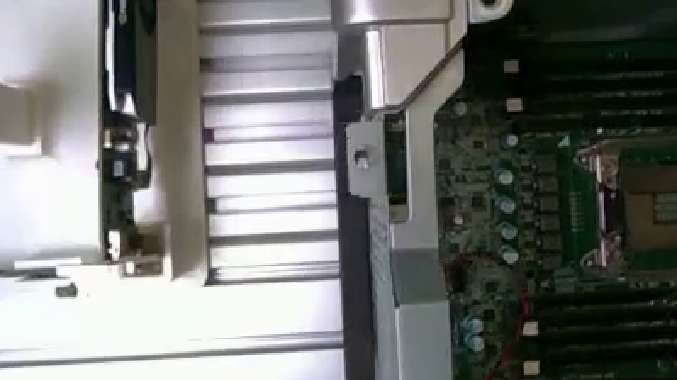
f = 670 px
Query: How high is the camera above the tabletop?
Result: 378 mm
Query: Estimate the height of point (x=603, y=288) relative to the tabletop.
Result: 16 mm
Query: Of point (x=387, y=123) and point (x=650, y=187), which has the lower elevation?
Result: Point (x=650, y=187)
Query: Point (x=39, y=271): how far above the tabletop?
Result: 24 mm
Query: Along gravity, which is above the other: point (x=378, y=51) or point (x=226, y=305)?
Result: Point (x=378, y=51)
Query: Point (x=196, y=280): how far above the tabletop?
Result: 0 mm
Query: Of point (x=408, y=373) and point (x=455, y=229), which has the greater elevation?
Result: Point (x=408, y=373)
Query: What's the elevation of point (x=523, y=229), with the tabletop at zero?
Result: 16 mm
